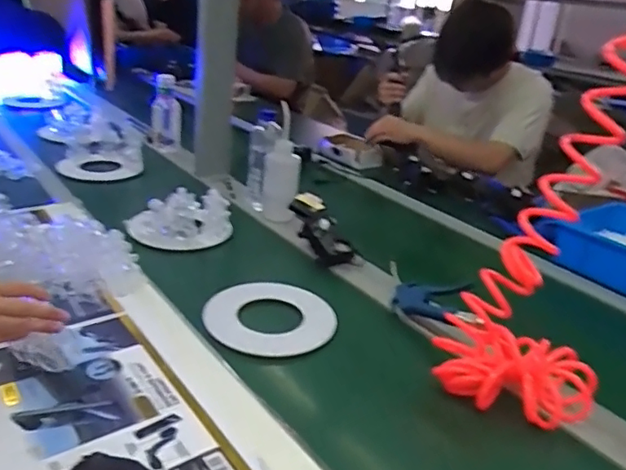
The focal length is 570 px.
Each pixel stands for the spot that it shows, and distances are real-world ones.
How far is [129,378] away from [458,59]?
1408 mm

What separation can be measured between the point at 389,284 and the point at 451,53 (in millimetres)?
997

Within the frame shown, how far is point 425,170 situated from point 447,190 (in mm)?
96

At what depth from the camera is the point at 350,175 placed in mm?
1538

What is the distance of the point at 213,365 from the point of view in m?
0.740

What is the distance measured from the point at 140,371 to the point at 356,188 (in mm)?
905

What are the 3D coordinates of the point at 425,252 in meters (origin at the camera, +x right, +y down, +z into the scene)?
(0.294, 0.046, 1.480)

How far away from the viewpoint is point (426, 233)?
147.1 centimetres

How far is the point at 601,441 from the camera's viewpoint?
76.1 centimetres

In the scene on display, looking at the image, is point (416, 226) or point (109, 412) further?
point (416, 226)

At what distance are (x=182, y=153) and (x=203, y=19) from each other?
43.7 centimetres

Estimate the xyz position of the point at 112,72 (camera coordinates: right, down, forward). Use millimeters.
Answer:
(-817, -661, 2307)

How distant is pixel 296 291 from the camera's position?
94.3 cm

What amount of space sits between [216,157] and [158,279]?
0.825 metres

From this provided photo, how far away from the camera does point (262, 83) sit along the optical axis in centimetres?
258.4

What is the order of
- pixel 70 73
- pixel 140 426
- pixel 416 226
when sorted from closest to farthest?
pixel 140 426 < pixel 416 226 < pixel 70 73

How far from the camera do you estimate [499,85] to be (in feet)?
5.660

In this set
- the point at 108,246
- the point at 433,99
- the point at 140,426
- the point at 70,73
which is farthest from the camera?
the point at 70,73

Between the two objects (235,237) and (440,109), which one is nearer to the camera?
(235,237)

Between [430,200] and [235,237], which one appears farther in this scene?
[430,200]

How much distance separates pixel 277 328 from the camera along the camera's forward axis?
854mm

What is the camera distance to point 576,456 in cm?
68.5

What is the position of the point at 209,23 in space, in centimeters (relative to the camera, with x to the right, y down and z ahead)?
(-24.0, -49.3, 132.2)
